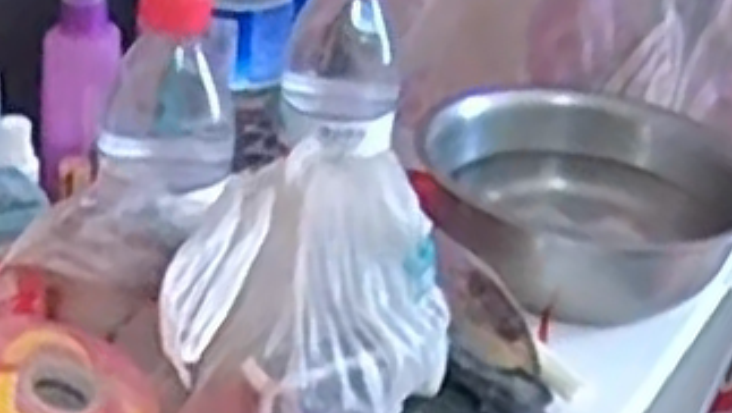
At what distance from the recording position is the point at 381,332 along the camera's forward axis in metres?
0.53

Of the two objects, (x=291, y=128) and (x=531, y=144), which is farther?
(x=531, y=144)

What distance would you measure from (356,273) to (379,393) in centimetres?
4.6

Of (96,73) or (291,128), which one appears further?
(291,128)

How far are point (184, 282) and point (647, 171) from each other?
1.574 feet

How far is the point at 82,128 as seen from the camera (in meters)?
0.66

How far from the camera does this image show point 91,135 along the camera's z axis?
0.66 metres

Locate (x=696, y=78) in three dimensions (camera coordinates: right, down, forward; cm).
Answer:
(24.1, -9.3, 100.0)

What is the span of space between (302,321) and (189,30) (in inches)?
6.86

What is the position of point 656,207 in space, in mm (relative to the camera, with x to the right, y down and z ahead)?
(179, 1, 852)

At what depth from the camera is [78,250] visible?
1.910ft

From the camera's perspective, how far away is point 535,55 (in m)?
0.91

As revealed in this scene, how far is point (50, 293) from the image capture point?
0.61 metres

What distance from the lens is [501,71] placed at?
39.54 inches

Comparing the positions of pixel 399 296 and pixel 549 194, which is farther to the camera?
pixel 549 194

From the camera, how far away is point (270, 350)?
513 millimetres

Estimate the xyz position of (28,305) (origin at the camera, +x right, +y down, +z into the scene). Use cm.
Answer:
(-14.4, 4.2, 59.6)

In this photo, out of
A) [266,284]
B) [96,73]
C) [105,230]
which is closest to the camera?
[266,284]

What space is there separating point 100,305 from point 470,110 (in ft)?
1.02

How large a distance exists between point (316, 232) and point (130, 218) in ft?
0.38

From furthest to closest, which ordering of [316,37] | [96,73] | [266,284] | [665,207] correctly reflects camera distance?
[665,207] → [316,37] → [96,73] → [266,284]

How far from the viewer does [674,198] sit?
2.813 ft

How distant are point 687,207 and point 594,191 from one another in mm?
58
